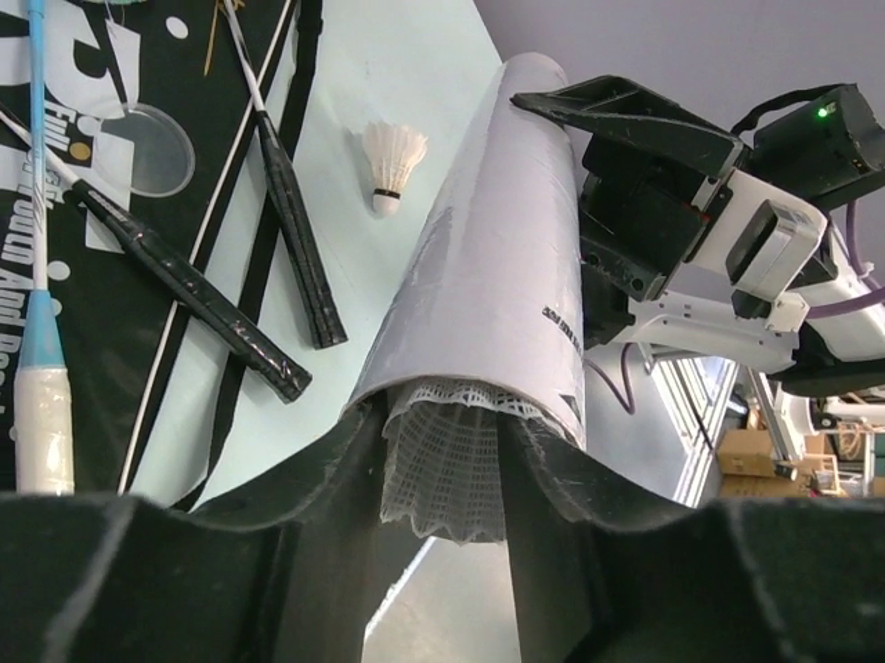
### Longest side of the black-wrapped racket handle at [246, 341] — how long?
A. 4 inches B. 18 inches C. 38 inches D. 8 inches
D.

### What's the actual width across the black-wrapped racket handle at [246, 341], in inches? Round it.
1 inch.

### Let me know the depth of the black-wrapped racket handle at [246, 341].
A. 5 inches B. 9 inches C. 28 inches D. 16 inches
D.

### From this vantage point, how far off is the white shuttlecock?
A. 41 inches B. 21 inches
B.

